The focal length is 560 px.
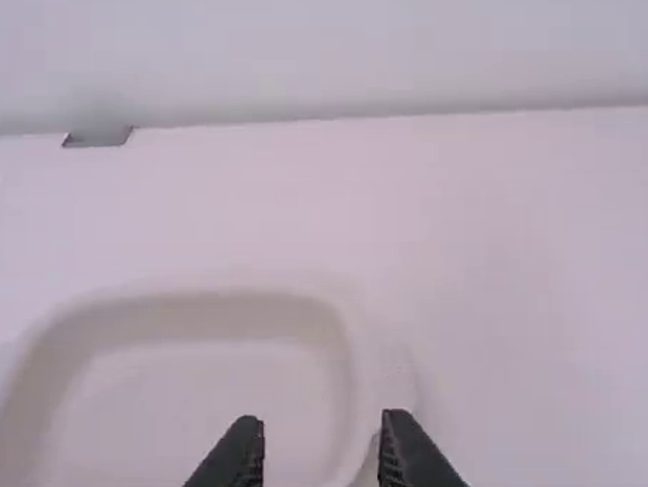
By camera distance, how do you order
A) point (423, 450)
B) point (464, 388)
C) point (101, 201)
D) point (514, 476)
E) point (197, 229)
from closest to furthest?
point (423, 450), point (514, 476), point (464, 388), point (197, 229), point (101, 201)

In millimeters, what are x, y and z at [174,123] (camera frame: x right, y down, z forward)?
(-156, -125, 580)

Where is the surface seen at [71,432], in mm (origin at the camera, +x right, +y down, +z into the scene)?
(-139, 104, 307)

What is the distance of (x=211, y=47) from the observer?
0.53 m

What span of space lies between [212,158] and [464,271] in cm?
25.6

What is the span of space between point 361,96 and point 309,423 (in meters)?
0.36

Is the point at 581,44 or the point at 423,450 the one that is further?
the point at 581,44

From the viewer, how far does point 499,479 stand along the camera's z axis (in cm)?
28.0

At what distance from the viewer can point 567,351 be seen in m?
0.34

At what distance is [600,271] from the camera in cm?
38.4

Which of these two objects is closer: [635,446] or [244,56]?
[635,446]

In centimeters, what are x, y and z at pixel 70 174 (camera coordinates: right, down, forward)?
(-23.2, -6.3, 50.8)

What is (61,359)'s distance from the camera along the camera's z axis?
0.32 m

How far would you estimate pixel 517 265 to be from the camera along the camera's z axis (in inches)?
15.41

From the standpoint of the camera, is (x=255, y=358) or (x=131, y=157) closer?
(x=255, y=358)

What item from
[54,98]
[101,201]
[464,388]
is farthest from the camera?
[54,98]

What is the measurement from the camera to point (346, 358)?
0.30m

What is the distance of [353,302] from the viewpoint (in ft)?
1.23

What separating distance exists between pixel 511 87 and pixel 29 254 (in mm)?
464

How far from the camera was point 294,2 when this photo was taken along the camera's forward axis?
19.79 inches

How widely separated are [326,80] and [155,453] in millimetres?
384

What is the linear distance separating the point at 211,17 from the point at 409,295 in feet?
1.05

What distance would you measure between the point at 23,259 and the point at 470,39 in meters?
0.43
